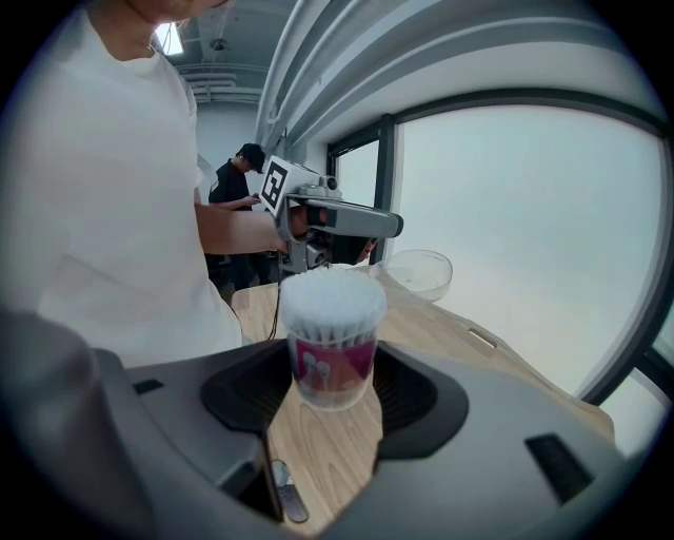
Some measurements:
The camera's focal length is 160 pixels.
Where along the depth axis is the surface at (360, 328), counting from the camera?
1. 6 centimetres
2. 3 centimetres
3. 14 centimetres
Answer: 1. 6 centimetres
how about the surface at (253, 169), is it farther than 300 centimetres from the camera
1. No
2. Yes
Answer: 1. No
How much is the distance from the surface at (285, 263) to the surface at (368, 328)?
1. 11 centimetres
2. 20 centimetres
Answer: 2. 20 centimetres
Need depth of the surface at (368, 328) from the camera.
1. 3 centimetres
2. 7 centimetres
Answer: 2. 7 centimetres
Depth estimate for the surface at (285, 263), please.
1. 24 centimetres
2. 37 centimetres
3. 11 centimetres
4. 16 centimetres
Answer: 1. 24 centimetres
